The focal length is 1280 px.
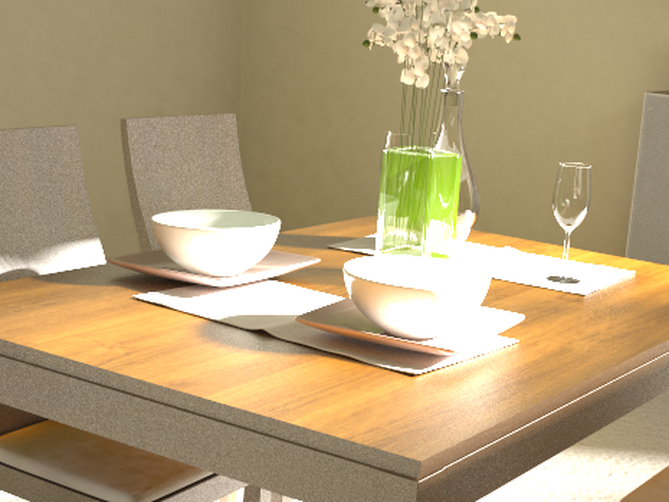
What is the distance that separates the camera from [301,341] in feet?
6.43

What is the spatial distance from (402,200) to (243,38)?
14.6ft

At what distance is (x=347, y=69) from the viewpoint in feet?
20.8

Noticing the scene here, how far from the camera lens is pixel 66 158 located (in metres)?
2.59

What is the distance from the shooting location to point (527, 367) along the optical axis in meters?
1.91

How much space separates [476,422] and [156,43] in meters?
4.80

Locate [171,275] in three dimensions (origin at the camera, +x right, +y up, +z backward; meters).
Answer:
(-0.28, -0.04, -2.25)

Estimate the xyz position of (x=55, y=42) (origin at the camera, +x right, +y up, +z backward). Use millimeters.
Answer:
(-1192, 890, -5692)

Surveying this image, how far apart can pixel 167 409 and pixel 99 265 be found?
74 cm

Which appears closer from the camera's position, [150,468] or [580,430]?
[580,430]

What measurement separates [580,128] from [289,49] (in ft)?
5.40

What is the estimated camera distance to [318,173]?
651 centimetres

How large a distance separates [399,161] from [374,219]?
29.1 inches

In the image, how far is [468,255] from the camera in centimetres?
271

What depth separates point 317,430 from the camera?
1577mm

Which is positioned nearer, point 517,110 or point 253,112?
point 517,110

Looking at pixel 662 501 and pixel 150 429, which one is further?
pixel 662 501

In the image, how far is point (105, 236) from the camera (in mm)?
6111

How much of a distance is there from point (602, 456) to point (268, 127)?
3.31 metres

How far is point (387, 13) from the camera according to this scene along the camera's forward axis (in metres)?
2.37

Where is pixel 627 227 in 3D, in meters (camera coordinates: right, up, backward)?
(1.29, 0.10, -5.55)

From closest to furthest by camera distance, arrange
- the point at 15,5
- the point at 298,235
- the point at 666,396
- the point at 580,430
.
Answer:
the point at 580,430, the point at 298,235, the point at 666,396, the point at 15,5

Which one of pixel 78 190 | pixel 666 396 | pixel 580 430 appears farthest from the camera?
pixel 666 396
